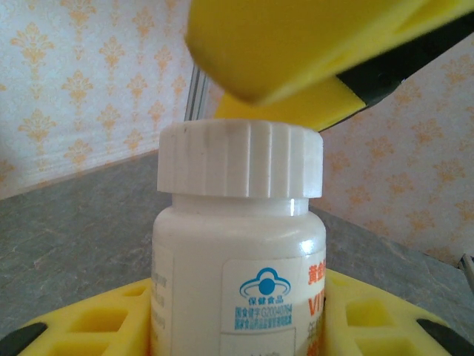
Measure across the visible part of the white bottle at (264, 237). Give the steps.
True size ≈ 4.0 cm
Edges: (152, 237), (325, 237)
Size in the image = 325 - 152 = 173 px
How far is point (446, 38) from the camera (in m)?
0.095
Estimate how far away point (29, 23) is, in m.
0.407
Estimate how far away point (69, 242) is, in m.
0.393
